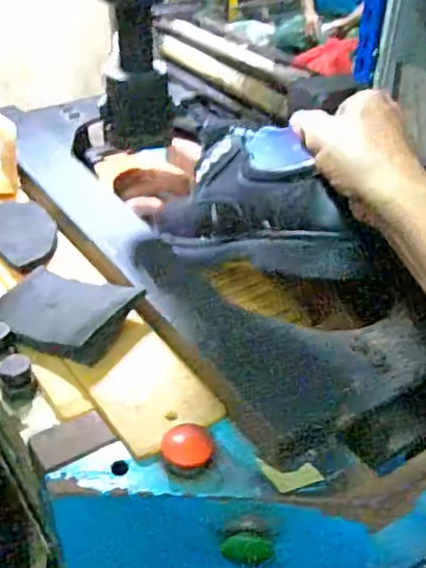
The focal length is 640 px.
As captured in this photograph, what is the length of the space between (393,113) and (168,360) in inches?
9.82

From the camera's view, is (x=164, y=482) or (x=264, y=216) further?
(x=264, y=216)

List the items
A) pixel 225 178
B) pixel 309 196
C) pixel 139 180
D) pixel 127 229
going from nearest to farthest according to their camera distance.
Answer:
pixel 309 196 < pixel 225 178 < pixel 127 229 < pixel 139 180

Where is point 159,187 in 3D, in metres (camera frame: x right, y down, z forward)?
(-0.063, -0.114, 0.775)

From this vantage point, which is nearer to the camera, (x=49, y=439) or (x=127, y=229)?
(x=49, y=439)

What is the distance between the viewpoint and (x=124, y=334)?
49.4cm

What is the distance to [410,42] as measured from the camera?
211.5cm

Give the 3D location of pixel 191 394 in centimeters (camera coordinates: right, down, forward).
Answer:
(-1.5, 8.0, 45.3)

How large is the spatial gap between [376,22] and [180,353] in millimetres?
1928

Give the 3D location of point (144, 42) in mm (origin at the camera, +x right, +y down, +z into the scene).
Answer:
(-51, -181, 492)

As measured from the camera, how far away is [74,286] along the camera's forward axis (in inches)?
20.69

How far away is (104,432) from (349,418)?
0.549 feet

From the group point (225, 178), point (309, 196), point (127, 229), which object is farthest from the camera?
point (127, 229)

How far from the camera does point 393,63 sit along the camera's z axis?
2178mm

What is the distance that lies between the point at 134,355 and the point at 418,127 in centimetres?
198.4

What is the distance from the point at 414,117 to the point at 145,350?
6.490ft

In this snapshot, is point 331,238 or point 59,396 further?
point 331,238

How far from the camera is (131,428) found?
42.6 cm

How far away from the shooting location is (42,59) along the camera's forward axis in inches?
33.31

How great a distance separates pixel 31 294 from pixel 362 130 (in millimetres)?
290

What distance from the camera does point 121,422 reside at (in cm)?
43.0

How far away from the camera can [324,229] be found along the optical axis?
0.52 m

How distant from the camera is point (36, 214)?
60.9 centimetres
